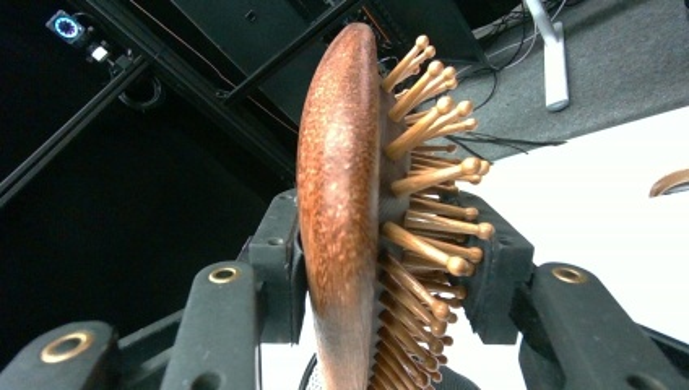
**Tell me the distance from the viewpoint to the surface at 522,60. Tell me briefly.**
I'd estimate 145.3 cm.

**Checking: how far is the surface at 343,252 from the surface at 559,83? Tell me briefly.**
Just about 139.3 cm.

**Could you estimate how far the surface at 533,83 is from the camera? Tell me briefly.**
132.9 cm from the camera.

**How far from the camera would you say the surface at 143,356 is? Tell me briefly.**
6.6 cm or so.

